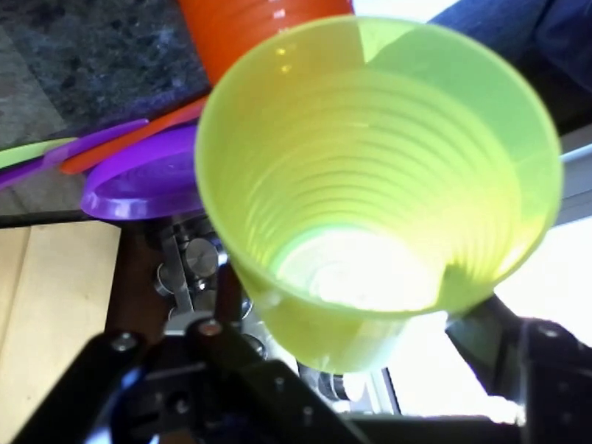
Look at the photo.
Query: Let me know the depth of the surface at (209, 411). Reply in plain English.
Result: The surface at (209, 411) has a depth from the camera of 11.7 cm.
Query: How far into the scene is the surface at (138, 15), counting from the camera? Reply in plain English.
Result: The surface at (138, 15) lies at roughly 24.7 cm from the camera.
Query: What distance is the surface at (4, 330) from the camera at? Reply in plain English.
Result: The range from the camera to the surface at (4, 330) is 45.9 cm.
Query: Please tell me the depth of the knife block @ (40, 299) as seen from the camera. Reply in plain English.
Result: In this image, the depth of the knife block @ (40, 299) is roughly 48.8 cm.
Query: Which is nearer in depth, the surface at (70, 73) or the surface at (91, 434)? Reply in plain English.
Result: In this photo, of the surface at (70, 73) and the surface at (91, 434), the one closer to the camera is the surface at (91, 434).
